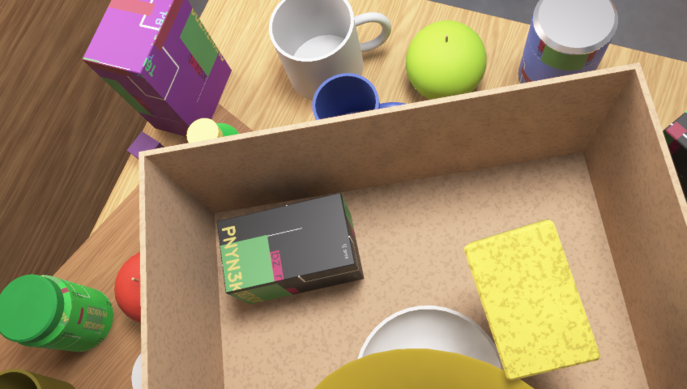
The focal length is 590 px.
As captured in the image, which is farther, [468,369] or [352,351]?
[352,351]

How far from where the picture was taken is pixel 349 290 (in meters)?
0.597

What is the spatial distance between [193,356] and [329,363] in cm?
13.3

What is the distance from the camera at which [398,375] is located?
46.1 centimetres

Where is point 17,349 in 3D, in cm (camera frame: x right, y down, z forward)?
(-34.6, 16.5, 63.0)

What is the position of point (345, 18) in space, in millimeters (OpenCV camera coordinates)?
(2, -189, 639)

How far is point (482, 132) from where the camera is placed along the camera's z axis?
52.8cm

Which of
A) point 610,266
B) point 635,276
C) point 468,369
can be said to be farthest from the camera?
point 610,266

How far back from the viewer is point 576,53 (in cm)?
53.0

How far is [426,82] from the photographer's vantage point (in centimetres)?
59.9

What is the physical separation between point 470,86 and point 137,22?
1.072ft

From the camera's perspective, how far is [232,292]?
537mm

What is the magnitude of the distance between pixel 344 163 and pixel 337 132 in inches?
2.72

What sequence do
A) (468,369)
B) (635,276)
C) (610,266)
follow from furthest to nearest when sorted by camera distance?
(610,266)
(635,276)
(468,369)

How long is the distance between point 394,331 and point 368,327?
0.112ft

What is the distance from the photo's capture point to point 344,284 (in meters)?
0.599

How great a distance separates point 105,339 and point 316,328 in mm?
224

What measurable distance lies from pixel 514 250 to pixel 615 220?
0.181m

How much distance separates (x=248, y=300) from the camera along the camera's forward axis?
0.585 m

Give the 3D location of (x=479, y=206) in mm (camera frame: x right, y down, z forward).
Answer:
(138, 12, 604)

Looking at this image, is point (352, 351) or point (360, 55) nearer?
point (352, 351)

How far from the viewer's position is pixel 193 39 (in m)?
0.601
